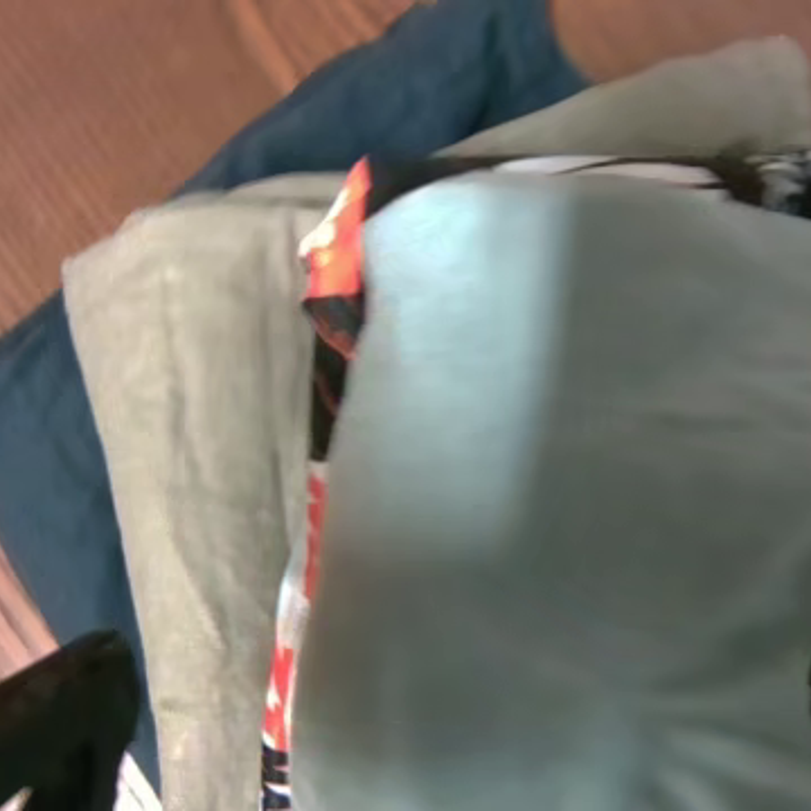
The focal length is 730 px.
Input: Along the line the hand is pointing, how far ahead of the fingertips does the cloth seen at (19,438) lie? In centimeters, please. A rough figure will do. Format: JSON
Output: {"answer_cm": 13}
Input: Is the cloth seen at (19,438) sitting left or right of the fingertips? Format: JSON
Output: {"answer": "left"}
